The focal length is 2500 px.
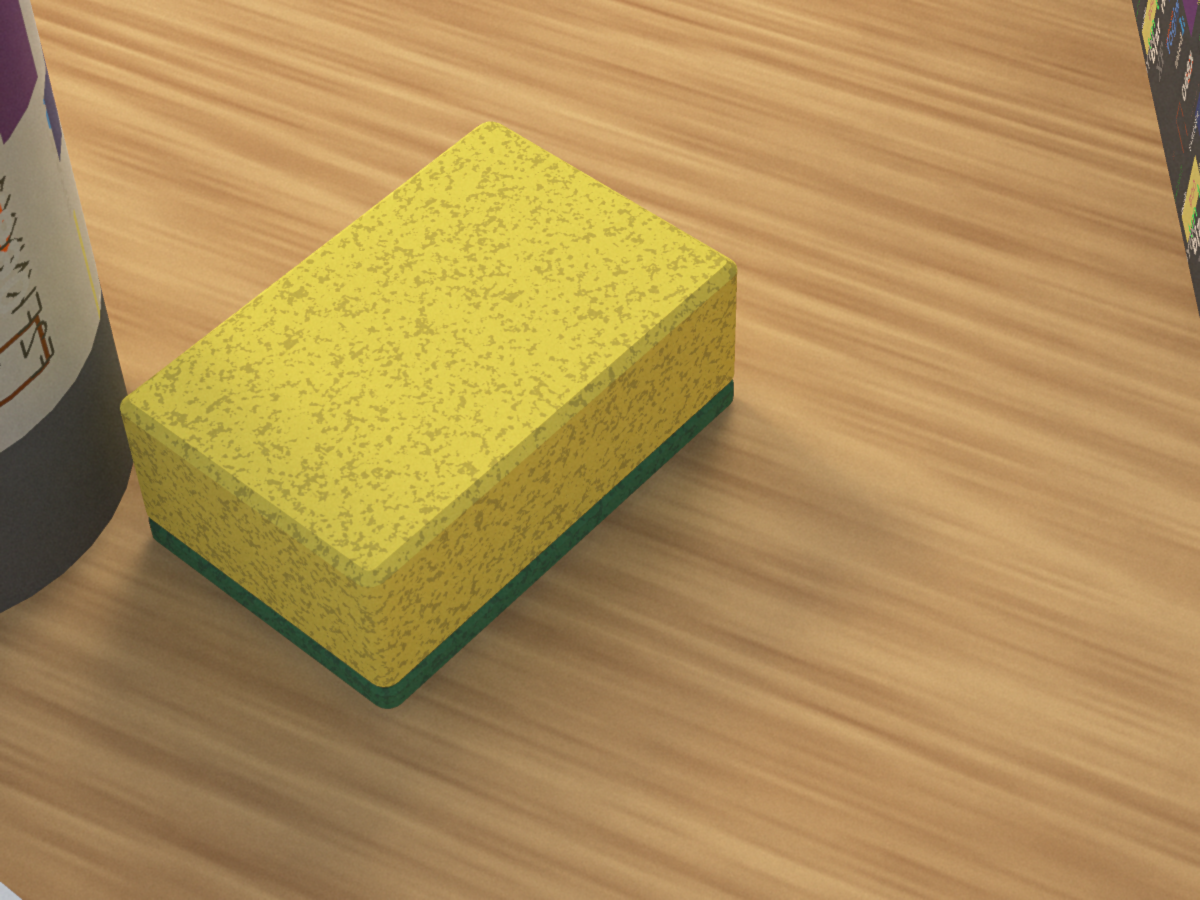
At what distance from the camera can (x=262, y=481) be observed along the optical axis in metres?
0.44

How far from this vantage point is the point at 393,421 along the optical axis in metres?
0.45

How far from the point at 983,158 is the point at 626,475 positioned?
122mm

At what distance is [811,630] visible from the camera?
0.47 m

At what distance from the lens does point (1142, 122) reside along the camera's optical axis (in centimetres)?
55.2

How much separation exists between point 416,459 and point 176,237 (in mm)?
120

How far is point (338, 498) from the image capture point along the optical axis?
0.44 meters

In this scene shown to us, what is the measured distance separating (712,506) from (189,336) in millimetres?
116

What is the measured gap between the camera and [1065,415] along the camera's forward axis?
49.7 cm

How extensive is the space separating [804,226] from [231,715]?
166 millimetres

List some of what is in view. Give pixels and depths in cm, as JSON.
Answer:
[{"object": "sponge", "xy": [435, 407], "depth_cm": 45.0}]

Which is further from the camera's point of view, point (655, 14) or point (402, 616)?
point (655, 14)

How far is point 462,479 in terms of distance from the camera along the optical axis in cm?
43.9

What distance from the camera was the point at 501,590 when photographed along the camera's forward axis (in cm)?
46.5

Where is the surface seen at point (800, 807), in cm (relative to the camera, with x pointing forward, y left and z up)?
(44.0, -3.5, -6.3)

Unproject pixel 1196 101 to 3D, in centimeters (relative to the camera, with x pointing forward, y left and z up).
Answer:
(51.3, -12.2, 7.1)

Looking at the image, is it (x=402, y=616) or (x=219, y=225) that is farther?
(x=219, y=225)

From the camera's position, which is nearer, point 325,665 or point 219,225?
point 325,665
